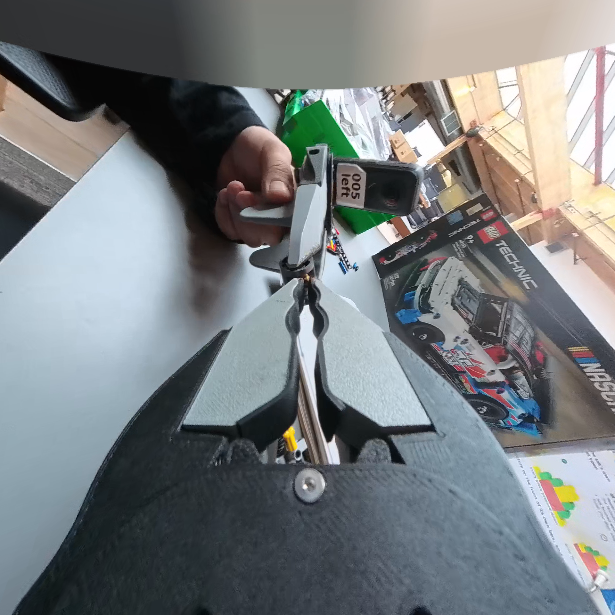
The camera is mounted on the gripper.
> Please compute the straight-line distance between the spot at (573,317) and the spot at (574,97). (in cm)
756.8 centimeters
> I'm checking: the spot at (407,233) further than 56 centimeters from the camera? Yes or no?
yes
> Give me the range from the camera to the spot at (184,272). (in cm)
20.7 centimeters
